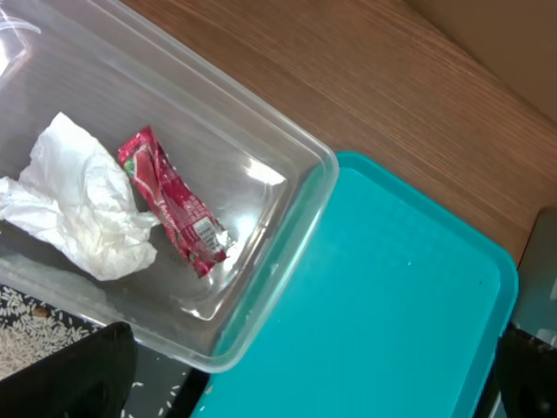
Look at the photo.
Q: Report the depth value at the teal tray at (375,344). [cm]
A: 40.9 centimeters
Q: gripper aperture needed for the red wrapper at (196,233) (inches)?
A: 1.3 inches
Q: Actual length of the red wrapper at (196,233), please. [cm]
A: 12.9 centimeters
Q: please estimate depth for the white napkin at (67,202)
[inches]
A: 11.3 inches
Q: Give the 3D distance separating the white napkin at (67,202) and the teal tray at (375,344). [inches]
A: 12.6 inches
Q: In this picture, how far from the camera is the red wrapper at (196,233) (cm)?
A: 32.1 centimeters
